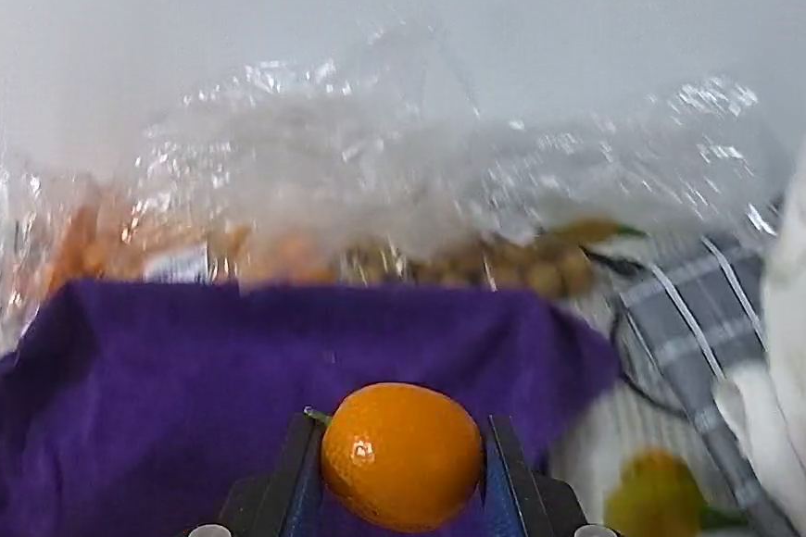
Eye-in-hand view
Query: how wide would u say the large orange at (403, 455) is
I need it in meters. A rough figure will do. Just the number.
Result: 0.03
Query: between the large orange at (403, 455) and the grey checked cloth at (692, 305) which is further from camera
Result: grey checked cloth
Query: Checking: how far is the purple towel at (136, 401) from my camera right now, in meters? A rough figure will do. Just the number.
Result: 0.32
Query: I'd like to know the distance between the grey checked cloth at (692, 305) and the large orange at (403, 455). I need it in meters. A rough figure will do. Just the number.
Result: 0.24
